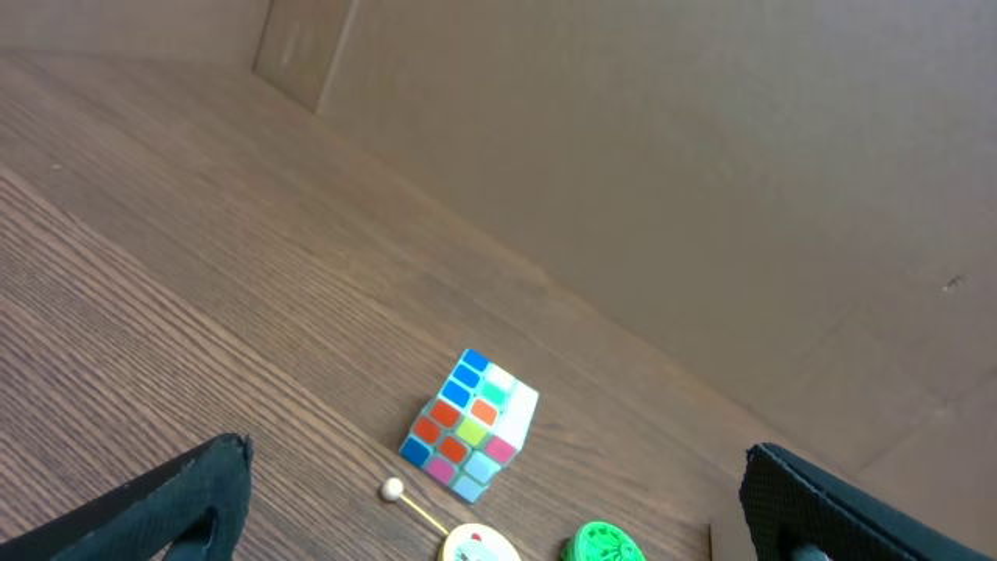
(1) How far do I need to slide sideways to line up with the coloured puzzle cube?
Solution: 1.7 centimetres to the left
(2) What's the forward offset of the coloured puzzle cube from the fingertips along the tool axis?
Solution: 14.7 centimetres
